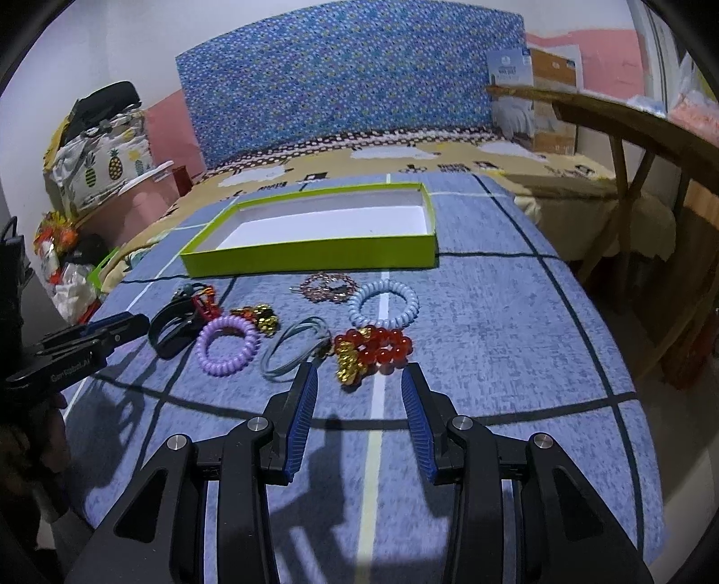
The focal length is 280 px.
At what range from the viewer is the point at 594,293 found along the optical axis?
25.21 inches

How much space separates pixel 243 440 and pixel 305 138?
1.558m

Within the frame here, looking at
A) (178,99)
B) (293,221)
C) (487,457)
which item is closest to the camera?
(487,457)

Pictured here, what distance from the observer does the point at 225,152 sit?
4.282 ft

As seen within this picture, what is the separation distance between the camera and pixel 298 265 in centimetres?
25.8

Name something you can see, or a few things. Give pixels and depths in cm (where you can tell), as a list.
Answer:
- wooden table (629,134)
- black band (173,330)
- empty green box (314,258): 25.0 cm
- small brownish chain (327,287)
- purple coil ring (228,344)
- pale blue coil ring (383,304)

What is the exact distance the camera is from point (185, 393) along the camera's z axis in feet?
0.544

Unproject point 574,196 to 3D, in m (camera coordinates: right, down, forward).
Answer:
(0.556, -0.268, 0.508)

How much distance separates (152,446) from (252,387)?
9.1cm

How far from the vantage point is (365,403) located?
0.498 feet

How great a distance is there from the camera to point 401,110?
1194 mm

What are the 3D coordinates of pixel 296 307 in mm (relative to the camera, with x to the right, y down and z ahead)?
(-51, 5, 225)

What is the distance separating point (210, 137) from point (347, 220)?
149.8 cm

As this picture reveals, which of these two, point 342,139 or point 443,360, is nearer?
point 443,360

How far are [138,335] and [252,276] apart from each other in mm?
132

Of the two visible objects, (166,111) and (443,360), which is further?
(166,111)

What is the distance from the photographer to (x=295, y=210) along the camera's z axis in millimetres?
377

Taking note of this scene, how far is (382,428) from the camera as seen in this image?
5.43 inches
